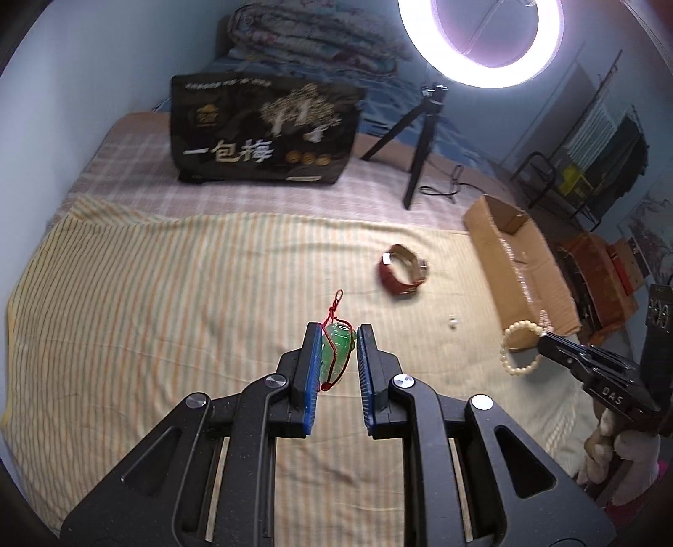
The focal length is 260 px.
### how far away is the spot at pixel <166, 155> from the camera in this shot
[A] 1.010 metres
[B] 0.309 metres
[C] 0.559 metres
B

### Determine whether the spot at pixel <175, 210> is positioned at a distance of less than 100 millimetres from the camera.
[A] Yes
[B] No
B

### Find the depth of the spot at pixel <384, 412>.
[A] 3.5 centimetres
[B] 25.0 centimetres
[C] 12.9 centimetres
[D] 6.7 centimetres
D

